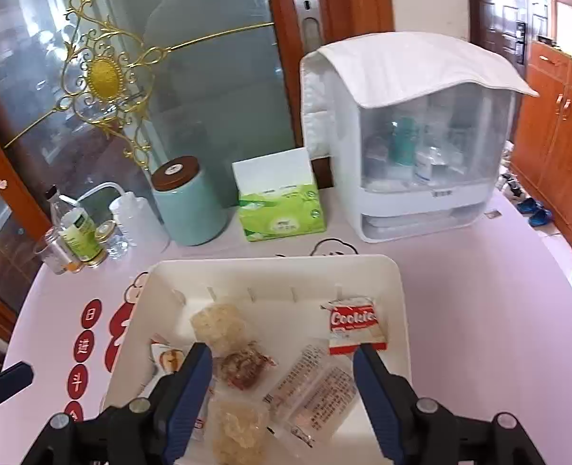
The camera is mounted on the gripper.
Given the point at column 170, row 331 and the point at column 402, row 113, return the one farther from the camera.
It would be the point at column 170, row 331.
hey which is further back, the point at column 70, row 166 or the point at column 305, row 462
The point at column 70, row 166 is the farther one.
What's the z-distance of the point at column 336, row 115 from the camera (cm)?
35.7 centimeters.
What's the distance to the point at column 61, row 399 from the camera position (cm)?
Estimated at 30.2 centimeters.
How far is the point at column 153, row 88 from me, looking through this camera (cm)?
About 40.6 centimeters from the camera.
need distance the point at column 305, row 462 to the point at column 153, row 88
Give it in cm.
I get 56.4 centimeters.
